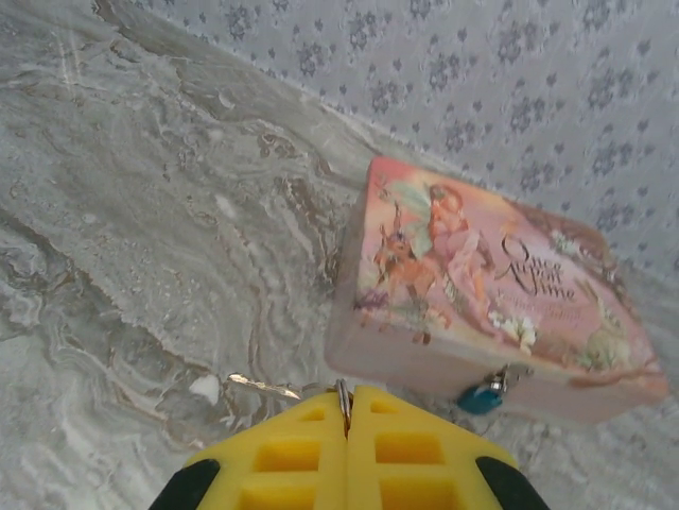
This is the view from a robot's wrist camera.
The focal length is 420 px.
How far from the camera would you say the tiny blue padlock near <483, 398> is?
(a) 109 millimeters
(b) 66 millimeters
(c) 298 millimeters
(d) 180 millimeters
c
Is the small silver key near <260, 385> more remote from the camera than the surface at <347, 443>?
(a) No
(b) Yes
b
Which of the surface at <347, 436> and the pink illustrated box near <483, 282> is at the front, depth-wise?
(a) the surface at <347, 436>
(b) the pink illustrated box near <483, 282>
a
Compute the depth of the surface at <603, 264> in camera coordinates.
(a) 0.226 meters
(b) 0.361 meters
b
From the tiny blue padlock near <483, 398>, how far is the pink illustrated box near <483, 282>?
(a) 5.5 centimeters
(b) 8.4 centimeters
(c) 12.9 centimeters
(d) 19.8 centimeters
b
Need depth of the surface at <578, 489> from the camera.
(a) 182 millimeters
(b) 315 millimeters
b
